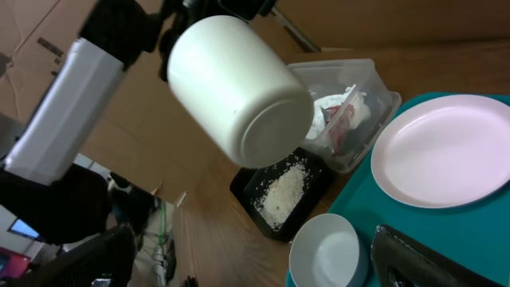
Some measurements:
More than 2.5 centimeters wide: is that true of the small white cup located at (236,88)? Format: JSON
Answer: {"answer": true}
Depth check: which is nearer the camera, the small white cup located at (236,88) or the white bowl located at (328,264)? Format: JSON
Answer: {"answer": "small white cup"}
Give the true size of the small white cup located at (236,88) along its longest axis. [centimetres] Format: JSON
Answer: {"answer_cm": 9.9}
